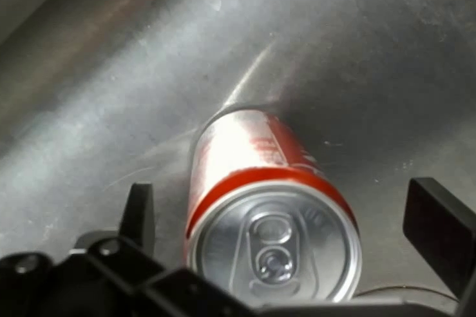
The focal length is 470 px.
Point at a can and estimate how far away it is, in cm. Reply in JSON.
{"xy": [274, 208], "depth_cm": 14.3}
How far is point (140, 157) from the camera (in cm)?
23.8
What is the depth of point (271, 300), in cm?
14.9
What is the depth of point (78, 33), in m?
0.22
